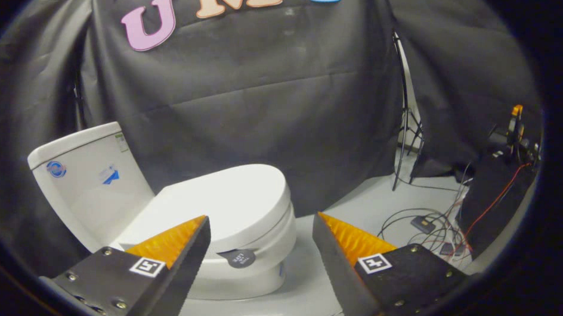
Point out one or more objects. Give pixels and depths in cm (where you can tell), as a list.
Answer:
- white toilet (240, 274)
- black light stand (404, 125): 88.6 cm
- small black box (422, 224)

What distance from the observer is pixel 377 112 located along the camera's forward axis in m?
0.807

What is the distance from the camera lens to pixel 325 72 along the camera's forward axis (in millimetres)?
693

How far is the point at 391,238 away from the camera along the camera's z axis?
647 millimetres

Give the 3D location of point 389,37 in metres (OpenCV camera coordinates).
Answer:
(0.540, -0.637, 0.647)

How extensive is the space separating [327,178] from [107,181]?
34.07 inches

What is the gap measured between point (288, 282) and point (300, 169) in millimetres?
546

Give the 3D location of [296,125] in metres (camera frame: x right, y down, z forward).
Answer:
(0.062, -0.148, 0.764)

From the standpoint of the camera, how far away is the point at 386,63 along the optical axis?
2.309 feet

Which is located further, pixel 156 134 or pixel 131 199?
pixel 156 134

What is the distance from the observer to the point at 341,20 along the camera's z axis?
1.955 feet

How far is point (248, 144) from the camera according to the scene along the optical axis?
783mm

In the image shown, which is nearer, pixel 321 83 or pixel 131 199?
pixel 131 199

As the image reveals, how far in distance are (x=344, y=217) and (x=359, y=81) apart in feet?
2.337

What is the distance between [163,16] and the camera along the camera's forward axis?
51.0 cm

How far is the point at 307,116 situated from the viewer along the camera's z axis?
0.755 meters

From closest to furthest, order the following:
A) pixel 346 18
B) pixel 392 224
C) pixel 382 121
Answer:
pixel 346 18
pixel 392 224
pixel 382 121

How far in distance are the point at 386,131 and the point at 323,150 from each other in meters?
0.371
